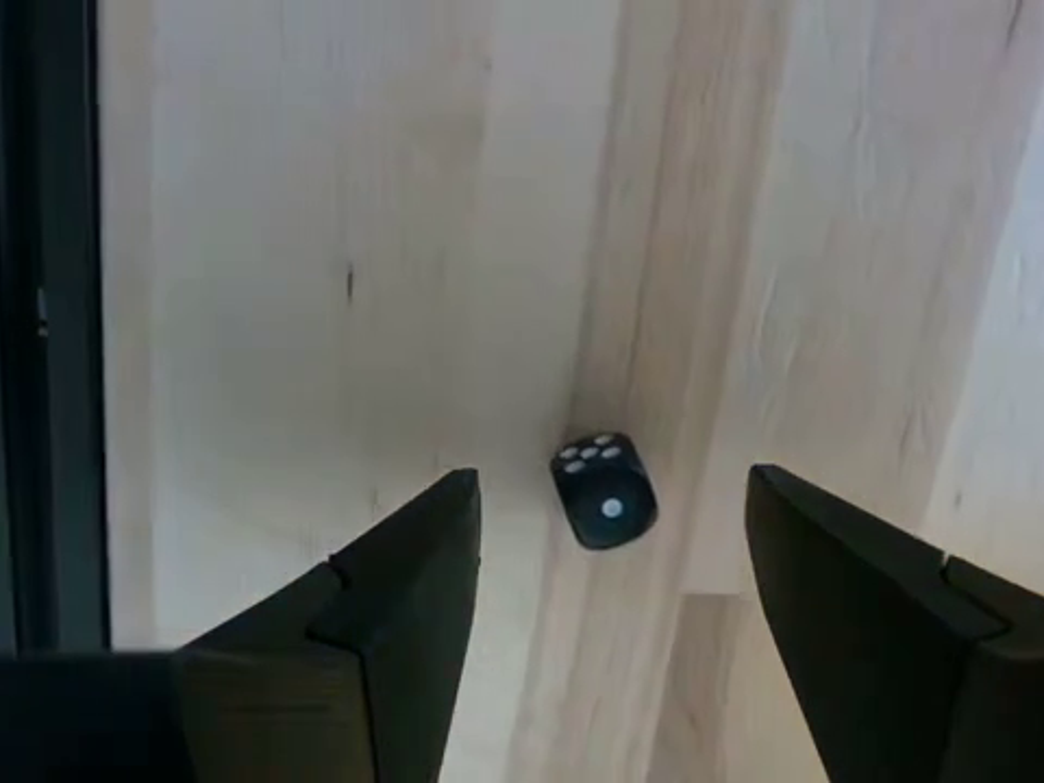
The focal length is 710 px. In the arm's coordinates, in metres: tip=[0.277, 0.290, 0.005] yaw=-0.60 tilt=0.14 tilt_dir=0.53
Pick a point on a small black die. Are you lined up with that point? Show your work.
Small black die: at (597, 464)
Where the gripper would land: (631, 507)
Offset right in the image: about -0.005 m
Offset up in the image: about 0.005 m
Image right, in the arm's axes = (cos(yaw), sin(yaw)) = (cos(-0.60), sin(-0.60)) = (0.825, -0.565)
Image up, in the arm's axes = (-sin(yaw), cos(yaw)) = (0.565, 0.825)
Move = offset right * image right + offset up * image up = -0.005 * (0.825, -0.565) + 0.005 * (0.565, 0.825) = (-0.001, 0.007) m
Target = tip + move = (0.277, 0.290) + (-0.001, 0.007) = (0.276, 0.297) m
Length of the move = sqrt((-0.001)^2 + 0.007^2) = 0.007 m
Lined up (within 0.02 m)? 0.007 < 0.02, so yes
